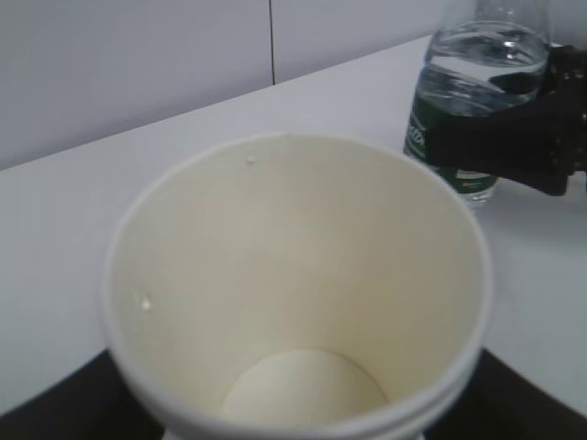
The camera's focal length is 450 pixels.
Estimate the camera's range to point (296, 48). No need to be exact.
About 49 cm.

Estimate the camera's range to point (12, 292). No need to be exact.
About 24 cm.

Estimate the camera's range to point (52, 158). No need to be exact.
About 34 cm.

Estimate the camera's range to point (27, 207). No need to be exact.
About 30 cm.

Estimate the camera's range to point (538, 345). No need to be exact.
About 24 cm.

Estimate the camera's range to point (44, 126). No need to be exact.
About 36 cm.

